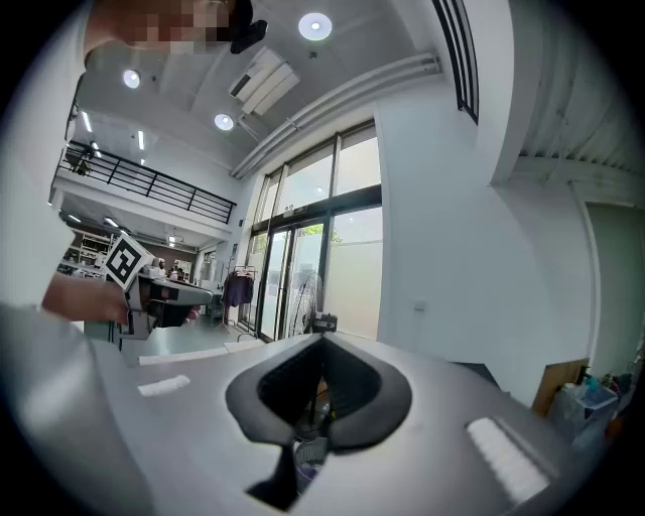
Query: Find the distance between the point at x=362, y=175 and the camera.
Result: 2.19 meters
Query: Find the distance between the point at x=249, y=283 and the camera.
Result: 3.06 meters
Query: Find the distance between the point at x=257, y=277 and the camera.
Result: 3.20 meters
Query: Find the distance between the point at x=338, y=145 and the camera.
Result: 2.65 meters
Query: Find the distance between the point at x=334, y=258 and the camera.
Result: 2.21 meters
Query: Find the distance between the point at x=224, y=222 and the camera.
Result: 4.20 meters
